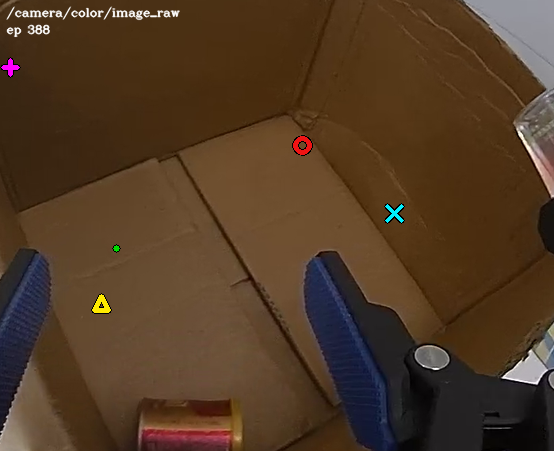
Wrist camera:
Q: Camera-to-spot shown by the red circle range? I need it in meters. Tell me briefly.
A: 0.471 metres or so.
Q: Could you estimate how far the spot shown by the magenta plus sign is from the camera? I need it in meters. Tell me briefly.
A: 0.243 metres or so.
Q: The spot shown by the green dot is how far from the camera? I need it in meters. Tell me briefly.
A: 0.372 metres from the camera.
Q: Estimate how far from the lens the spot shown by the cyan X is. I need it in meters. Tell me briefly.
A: Its depth is about 0.424 metres.
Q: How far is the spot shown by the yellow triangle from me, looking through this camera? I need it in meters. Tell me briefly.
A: Roughly 0.350 metres from the viewpoint.
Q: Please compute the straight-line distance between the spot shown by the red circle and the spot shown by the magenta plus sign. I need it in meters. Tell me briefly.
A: 0.291 metres
